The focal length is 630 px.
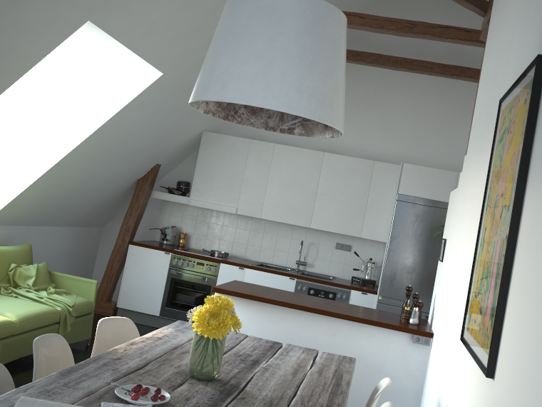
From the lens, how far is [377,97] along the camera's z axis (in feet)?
25.5

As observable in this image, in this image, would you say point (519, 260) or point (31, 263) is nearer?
point (519, 260)

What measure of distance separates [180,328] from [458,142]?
4.92 m

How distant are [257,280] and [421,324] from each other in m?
2.63

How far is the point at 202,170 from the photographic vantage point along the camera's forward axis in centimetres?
765

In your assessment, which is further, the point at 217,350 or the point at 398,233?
the point at 398,233

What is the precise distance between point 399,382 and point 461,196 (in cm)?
144

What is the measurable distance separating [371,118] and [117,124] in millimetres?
3257

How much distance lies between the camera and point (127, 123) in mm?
6076

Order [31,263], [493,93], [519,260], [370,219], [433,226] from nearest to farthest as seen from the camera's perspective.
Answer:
[519,260], [493,93], [31,263], [433,226], [370,219]

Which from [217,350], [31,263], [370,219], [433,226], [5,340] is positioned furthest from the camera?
[370,219]

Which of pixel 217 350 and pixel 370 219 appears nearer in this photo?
pixel 217 350

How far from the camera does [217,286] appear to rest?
4.92 m

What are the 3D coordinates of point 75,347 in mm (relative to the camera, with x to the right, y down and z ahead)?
(-1792, 1320, 5982)

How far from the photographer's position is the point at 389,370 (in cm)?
465

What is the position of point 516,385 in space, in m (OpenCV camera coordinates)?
(0.74, 0.55, 1.88)

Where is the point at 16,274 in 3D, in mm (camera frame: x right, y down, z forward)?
(-2251, 626, 5768)

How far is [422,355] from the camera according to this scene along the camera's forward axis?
15.1 feet

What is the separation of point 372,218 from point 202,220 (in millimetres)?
2210

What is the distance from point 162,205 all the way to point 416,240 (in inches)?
130

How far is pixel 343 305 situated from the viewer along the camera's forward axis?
16.9 ft

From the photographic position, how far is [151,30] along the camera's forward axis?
4890mm

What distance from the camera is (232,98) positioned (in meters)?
2.48
